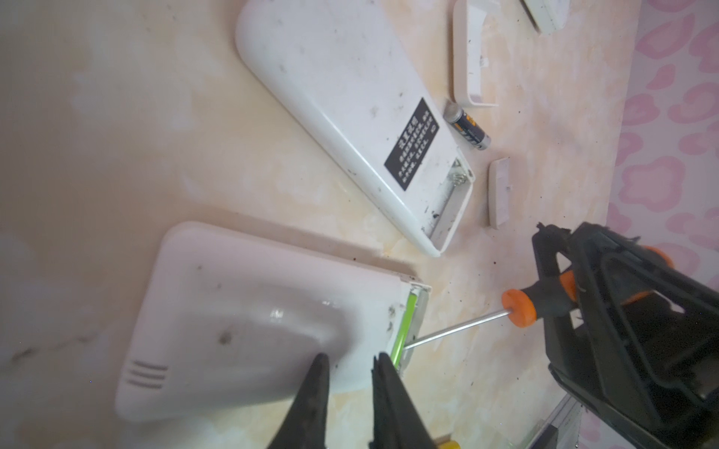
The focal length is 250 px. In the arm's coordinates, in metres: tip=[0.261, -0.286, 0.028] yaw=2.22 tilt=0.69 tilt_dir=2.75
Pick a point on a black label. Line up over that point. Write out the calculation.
Black label: at (412, 143)
Spot straight below the gripper: (337, 359)
Gap right in the picture ≈ 0.040 m
Gap up in the picture ≈ 0.081 m
Picture right, in the arm's axes = (cos(yaw), sin(yaw)) = (cos(2.22), sin(2.22)) = (-0.605, 0.797)
Picture up, in the arm's axes = (-sin(yaw), cos(yaw)) = (-0.797, -0.605)
Move = gap right * picture right + gap up * picture up = 0.040 * (-0.605, 0.797) + 0.081 * (-0.797, -0.605) = (-0.089, -0.017) m
New position = tip + move = (0.261, -0.286) + (-0.089, -0.017) = (0.172, -0.303) m
Length of the move = sqrt((-0.089)^2 + (-0.017)^2) = 0.091 m
Lined up to begin with (within 0.02 m)? 0.091 >= 0.02, so no
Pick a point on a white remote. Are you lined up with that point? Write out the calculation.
White remote: at (350, 97)
Spot straight below the gripper: (337, 359)
Gap right in the picture ≈ 0.007 m
Gap up in the picture ≈ 0.093 m
Picture right, in the arm's axes = (cos(yaw), sin(yaw)) = (cos(2.22), sin(2.22)) = (-0.605, 0.797)
Picture up, in the arm's axes = (-sin(yaw), cos(yaw)) = (-0.797, -0.605)
Move = gap right * picture right + gap up * picture up = 0.007 * (-0.605, 0.797) + 0.093 * (-0.797, -0.605) = (-0.078, -0.051) m
New position = tip + move = (0.261, -0.286) + (-0.078, -0.051) = (0.183, -0.337) m
Length of the move = sqrt((-0.078)^2 + (-0.051)^2) = 0.093 m
Lined up (within 0.02 m)? 0.093 >= 0.02, so no
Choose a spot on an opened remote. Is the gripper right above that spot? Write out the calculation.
Opened remote: at (240, 311)
Spot straight below the gripper: (337, 359)
Gap right in the picture ≈ -0.034 m
Gap up in the picture ≈ 0.028 m
Picture right, in the arm's axes = (cos(yaw), sin(yaw)) = (cos(2.22), sin(2.22)) = (-0.605, 0.797)
Picture up, in the arm's axes = (-sin(yaw), cos(yaw)) = (-0.797, -0.605)
Move = gap right * picture right + gap up * picture up = -0.034 * (-0.605, 0.797) + 0.028 * (-0.797, -0.605) = (-0.002, -0.044) m
New position = tip + move = (0.261, -0.286) + (-0.002, -0.044) = (0.259, -0.330) m
Length of the move = sqrt((-0.002)^2 + (-0.044)^2) = 0.044 m
Lined up (within 0.02 m)? 0.044 >= 0.02, so no
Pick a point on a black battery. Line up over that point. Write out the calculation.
Black battery: at (466, 128)
Spot straight below the gripper: (337, 359)
Gap right in the picture ≈ 0.101 m
Gap up in the picture ≈ 0.097 m
Picture right, in the arm's axes = (cos(yaw), sin(yaw)) = (cos(2.22), sin(2.22)) = (-0.605, 0.797)
Picture up, in the arm's axes = (-sin(yaw), cos(yaw)) = (-0.797, -0.605)
Move = gap right * picture right + gap up * picture up = 0.101 * (-0.605, 0.797) + 0.097 * (-0.797, -0.605) = (-0.138, 0.022) m
New position = tip + move = (0.261, -0.286) + (-0.138, 0.022) = (0.123, -0.264) m
Length of the move = sqrt((-0.138)^2 + 0.022^2) = 0.140 m
Lined up to begin with (within 0.02 m)? 0.140 >= 0.02, so no
